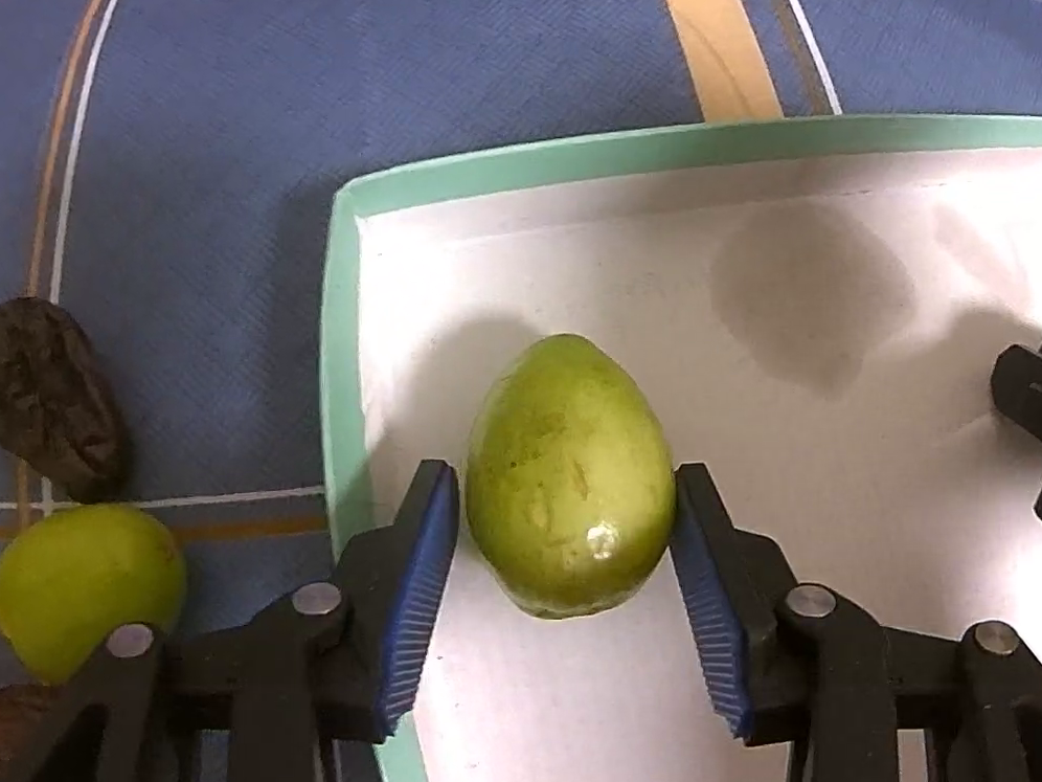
How wide should I open the fingers to get around the green avocado located at column 569, row 477? No need to be exact.
39 millimetres
Which one is farther, camera-wise: the dark avocado located at column 46, row 404 or the green fruit?
the dark avocado
Camera distance of the green avocado located at column 569, row 477? No need to be exact.
100 millimetres
